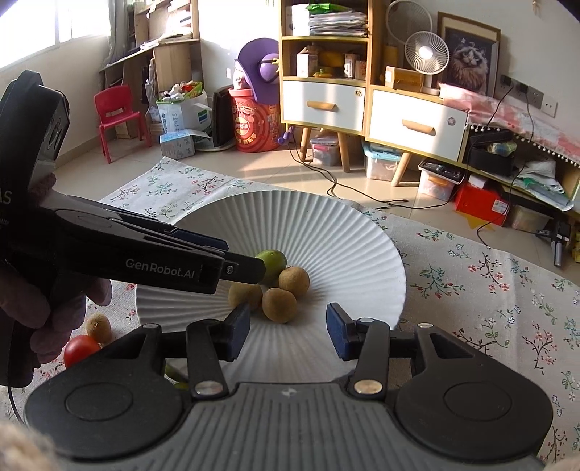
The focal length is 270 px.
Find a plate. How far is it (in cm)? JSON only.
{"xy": [353, 263], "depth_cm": 21.8}
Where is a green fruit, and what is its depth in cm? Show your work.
Position in the image: (274, 260)
Edges: (269, 250), (276, 278)
Size in the image = sqrt((276 - 269)^2 + (278 - 250)^2) = 29 px
True size: about 2.4 cm
Distance from the camera = focal length * true size / size in the image = 270 * 2.4 / 29 = 22.3 cm
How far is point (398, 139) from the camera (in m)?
0.88
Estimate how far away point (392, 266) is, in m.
0.20
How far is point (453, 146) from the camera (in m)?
0.78
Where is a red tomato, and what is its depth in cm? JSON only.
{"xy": [79, 347], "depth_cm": 14.8}
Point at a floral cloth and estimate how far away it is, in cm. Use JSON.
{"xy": [506, 306], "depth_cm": 19.0}
